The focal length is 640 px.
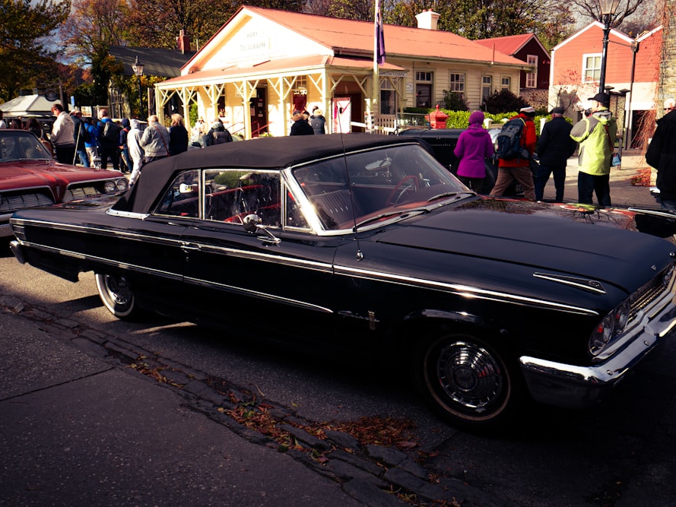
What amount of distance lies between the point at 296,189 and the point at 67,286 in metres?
4.11

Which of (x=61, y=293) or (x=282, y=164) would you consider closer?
(x=282, y=164)

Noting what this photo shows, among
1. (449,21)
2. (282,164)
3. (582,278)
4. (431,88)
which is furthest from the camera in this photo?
(449,21)

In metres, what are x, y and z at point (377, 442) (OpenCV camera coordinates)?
(0.22, 1.05, 3.53)

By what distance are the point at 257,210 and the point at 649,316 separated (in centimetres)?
254

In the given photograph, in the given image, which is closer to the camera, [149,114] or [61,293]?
[61,293]

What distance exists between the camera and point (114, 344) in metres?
5.19

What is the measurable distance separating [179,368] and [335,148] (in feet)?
6.41

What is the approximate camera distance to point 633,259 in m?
3.47

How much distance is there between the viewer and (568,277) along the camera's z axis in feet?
10.4

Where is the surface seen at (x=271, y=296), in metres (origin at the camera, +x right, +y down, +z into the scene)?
(-0.44, 0.29, 4.20)

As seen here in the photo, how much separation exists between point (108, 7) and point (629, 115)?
53365 millimetres

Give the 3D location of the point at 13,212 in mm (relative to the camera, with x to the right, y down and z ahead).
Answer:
(-4256, -538, 8409)

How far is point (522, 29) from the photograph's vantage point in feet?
161

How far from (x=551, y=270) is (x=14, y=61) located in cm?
2548

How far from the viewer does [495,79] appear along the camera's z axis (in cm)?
3316

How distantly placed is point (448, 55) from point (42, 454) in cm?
2910

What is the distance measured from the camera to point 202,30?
51.3 metres

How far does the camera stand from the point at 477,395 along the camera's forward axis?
3.52 meters

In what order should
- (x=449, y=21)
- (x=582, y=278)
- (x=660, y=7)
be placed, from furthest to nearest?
(x=449, y=21)
(x=660, y=7)
(x=582, y=278)

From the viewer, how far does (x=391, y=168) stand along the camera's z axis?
15.4 ft

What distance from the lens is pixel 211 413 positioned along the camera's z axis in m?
3.94

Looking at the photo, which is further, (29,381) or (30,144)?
(30,144)
